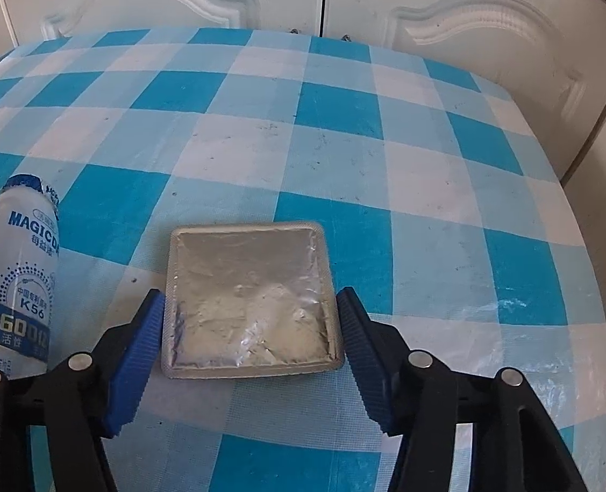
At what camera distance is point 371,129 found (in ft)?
0.65

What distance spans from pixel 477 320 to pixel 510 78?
31.4cm

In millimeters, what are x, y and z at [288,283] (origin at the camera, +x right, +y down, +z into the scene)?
(-5, 14, 122)

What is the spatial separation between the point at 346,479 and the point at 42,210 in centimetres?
15.6

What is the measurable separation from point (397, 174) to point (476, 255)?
6.2 cm

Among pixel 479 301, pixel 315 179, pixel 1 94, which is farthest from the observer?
pixel 1 94

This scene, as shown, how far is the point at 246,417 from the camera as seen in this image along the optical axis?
10.4 centimetres

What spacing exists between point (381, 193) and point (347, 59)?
15.7 cm

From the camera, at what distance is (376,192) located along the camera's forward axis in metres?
0.17

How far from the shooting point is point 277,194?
0.16 metres

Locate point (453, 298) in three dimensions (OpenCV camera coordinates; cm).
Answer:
(6.9, 2.5, 14.0)

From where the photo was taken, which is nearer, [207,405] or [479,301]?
[207,405]

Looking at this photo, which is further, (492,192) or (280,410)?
(492,192)

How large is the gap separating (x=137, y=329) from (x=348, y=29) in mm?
322

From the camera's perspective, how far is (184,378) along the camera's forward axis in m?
0.10

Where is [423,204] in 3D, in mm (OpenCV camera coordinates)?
(65, -21, 169)

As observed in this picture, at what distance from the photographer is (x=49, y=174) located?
14.9cm

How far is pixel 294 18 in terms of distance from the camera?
0.27m

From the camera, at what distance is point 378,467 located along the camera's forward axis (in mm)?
99

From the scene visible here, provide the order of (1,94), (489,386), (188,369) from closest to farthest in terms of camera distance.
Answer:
1. (489,386)
2. (188,369)
3. (1,94)

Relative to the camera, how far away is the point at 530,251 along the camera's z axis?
161mm

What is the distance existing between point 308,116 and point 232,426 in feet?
0.58

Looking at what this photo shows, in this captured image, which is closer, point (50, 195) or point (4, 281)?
point (4, 281)
